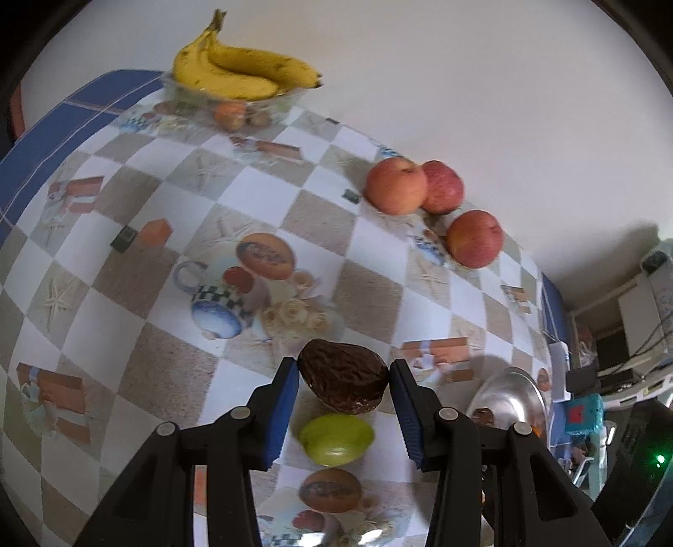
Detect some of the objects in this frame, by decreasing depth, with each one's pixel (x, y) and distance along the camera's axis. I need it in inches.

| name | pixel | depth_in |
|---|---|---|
| red apple | [446, 192] | 11.9 |
| red apple | [475, 239] | 11.2 |
| metal bowl | [512, 395] | 10.6 |
| red apple | [395, 186] | 10.1 |
| clear plastic bowl | [203, 107] | 9.0 |

